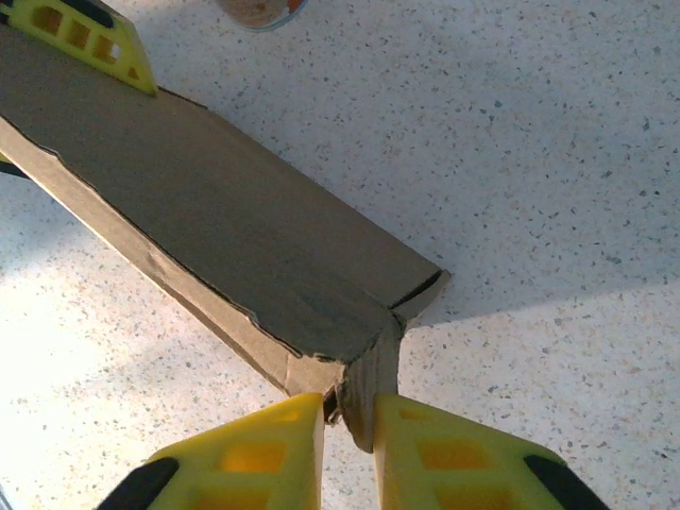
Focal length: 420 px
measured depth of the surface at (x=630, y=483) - 21.5 cm
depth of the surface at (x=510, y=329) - 23.5 cm
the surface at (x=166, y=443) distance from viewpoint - 28.9 cm
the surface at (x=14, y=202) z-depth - 34.1 cm
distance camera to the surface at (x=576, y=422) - 22.3 cm
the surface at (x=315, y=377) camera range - 8.7 cm
